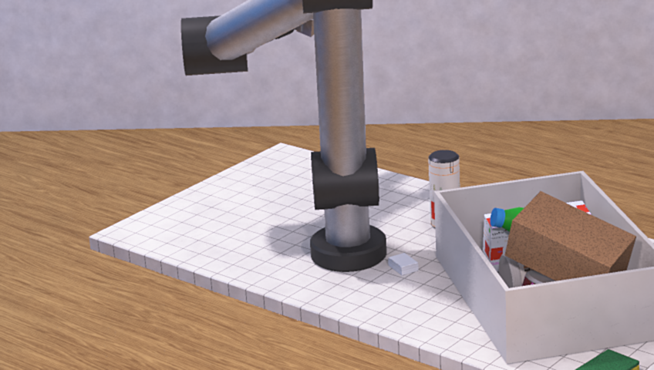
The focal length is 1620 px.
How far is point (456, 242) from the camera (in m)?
2.584
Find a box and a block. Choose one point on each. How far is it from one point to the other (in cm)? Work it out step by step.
Box: pixel (567, 240), depth ≈ 241.3 cm
Block: pixel (402, 264), depth ≈ 268.0 cm
Difference in the image plane ≈ 23.7 cm
Depth difference = 268.0 - 241.3 = 26.7 cm
Straight-line distance = √(difference in the image plane² + depth difference²) = √(23.7² + 26.7²) = 35.7 cm
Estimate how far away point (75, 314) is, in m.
4.317
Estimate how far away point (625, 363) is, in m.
2.326
